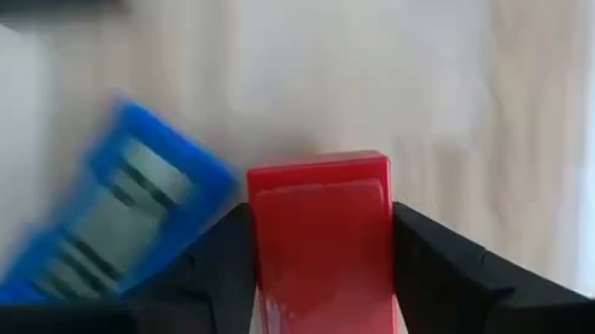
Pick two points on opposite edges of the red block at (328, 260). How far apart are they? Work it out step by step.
Real size ≈ 3.1 cm
Opposite edges: (259, 264), (391, 258)
Apparent size = sqrt((391 - 259)^2 + (264 - 258)^2) = 132 px
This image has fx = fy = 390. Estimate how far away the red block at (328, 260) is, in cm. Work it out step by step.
Depth = focal length * real size / apparent size = 390 * 3.1 / 132 = 9.2 cm
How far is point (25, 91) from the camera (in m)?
0.11
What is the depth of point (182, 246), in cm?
10.1
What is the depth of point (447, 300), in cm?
7.1
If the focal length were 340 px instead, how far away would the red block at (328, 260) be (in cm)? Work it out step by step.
Depth = focal length * real size / apparent size = 340 * 3.1 / 132 = 8.0 cm
